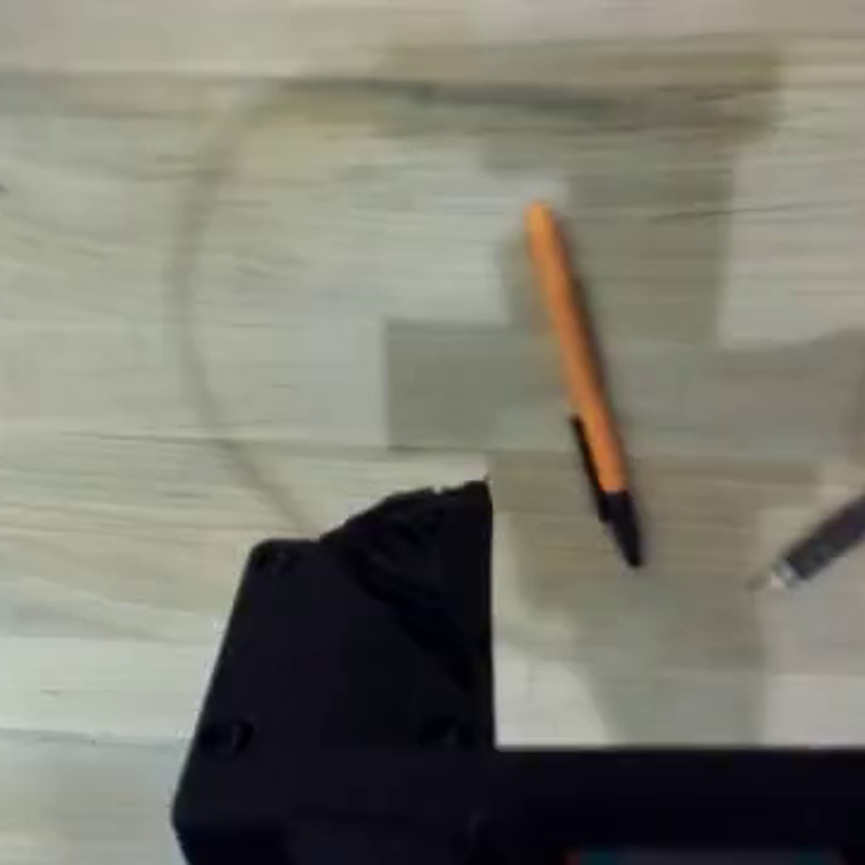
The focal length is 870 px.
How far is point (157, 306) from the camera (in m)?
0.340
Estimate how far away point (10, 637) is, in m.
0.376
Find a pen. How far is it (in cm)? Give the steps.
Location: (594, 433)
Opposite edges: (531, 203), (632, 566)
Apparent size = √((632 − 531)² + (566 − 203)²) = 377 px
Actual size ≈ 14.6 cm
Distance = focal length × actual size / apparent size = 870 × 14.6 / 377 = 33.7 cm
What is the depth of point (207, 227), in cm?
33.3
